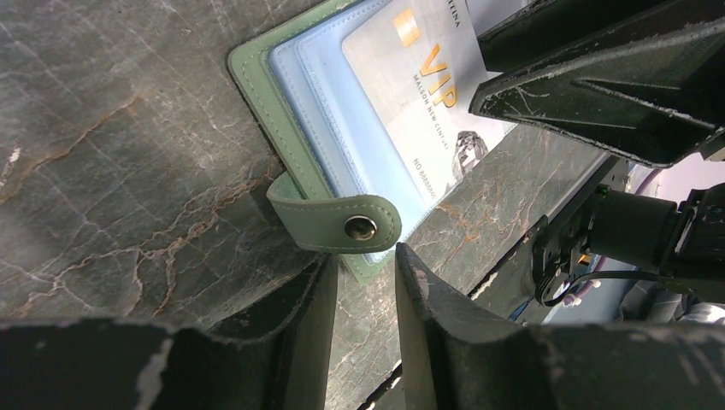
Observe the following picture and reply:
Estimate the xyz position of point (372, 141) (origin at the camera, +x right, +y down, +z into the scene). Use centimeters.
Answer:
(0.1, -2.4, 13.9)

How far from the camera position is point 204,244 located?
116 millimetres

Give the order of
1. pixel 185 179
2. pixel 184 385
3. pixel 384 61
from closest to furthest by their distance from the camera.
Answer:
pixel 184 385 < pixel 185 179 < pixel 384 61

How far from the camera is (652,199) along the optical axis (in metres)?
0.317

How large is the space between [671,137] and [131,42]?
0.182 m

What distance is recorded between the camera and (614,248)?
320mm

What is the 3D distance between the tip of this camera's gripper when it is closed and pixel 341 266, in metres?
0.015

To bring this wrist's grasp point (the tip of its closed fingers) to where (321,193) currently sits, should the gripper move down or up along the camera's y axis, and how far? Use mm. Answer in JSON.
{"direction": "up", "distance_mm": 23}

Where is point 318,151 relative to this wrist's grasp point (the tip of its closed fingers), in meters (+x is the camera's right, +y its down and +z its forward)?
(-0.015, -0.037, -0.023)

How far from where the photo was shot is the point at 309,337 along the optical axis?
0.082 metres

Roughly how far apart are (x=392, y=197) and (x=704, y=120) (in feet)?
0.368

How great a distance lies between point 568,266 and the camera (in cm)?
33.8

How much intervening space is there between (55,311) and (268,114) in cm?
7.8

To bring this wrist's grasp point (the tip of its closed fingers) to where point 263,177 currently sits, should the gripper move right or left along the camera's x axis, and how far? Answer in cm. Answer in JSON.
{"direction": "left", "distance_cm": 3.3}

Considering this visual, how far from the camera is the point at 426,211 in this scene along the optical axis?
0.170m

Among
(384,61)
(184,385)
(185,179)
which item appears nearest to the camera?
(184,385)

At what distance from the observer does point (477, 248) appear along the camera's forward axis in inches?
9.30

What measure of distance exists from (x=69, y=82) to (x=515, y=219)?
0.253 m

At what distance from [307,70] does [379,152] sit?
1.64 inches

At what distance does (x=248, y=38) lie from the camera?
11.0cm

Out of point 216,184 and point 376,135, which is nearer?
point 216,184

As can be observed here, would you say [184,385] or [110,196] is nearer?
[184,385]

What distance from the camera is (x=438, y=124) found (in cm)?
15.9

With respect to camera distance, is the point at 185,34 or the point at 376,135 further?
the point at 376,135

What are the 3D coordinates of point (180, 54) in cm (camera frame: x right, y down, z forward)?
(-5.1, -4.1, 9.9)

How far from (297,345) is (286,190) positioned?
0.070m

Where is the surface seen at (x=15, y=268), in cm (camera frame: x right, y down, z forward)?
(-8.4, 1.5, 8.7)
